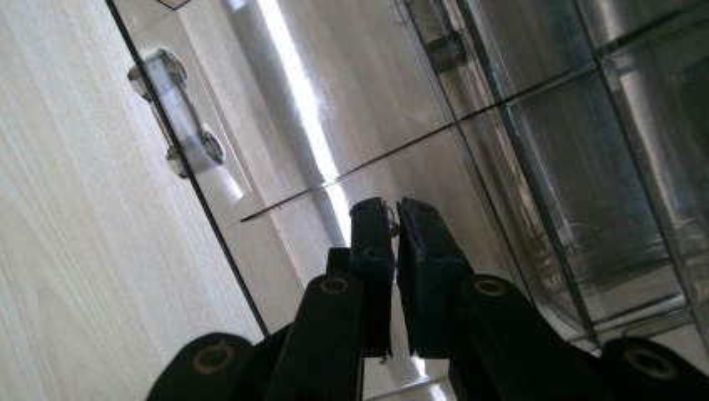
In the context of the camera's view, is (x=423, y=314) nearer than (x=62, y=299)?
Yes

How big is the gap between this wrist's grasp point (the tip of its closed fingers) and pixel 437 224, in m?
0.031

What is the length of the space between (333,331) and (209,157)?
6.8 centimetres

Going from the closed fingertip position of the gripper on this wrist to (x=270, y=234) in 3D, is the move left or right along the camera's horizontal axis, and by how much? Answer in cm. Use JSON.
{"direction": "left", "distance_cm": 4.3}

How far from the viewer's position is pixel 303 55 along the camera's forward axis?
140 mm

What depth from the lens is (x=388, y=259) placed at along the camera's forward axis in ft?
0.241

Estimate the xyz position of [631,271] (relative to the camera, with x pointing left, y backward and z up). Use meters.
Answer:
(-0.106, -0.137, -0.027)

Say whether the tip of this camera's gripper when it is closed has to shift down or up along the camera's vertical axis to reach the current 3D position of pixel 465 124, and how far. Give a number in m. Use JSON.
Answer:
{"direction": "up", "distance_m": 0.035}

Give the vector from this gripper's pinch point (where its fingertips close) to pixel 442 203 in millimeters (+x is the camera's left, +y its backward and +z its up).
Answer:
(-25, -29, 5)

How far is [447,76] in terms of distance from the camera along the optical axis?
137mm

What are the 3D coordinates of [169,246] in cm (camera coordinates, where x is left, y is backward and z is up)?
(7.7, -15.2, -1.9)

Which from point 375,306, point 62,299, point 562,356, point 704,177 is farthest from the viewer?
point 62,299

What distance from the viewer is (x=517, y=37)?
0.437 ft

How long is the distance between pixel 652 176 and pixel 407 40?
104 mm

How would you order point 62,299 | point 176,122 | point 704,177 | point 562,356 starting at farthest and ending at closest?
point 62,299, point 704,177, point 176,122, point 562,356

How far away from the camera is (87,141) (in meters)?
0.150

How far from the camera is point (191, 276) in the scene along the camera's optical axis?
0.501 ft

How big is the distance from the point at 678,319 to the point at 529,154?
0.085m

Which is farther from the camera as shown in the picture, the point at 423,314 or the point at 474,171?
the point at 474,171

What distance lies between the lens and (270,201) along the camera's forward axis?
5.78 inches

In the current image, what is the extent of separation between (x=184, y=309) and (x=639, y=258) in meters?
0.183

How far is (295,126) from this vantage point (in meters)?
0.143

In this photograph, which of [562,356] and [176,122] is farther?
[176,122]

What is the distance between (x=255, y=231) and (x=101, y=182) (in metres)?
0.069

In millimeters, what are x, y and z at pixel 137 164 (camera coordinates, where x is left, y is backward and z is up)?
(89, -150, 15)

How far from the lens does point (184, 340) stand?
15.6 centimetres

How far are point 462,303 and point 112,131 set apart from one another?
0.153 m
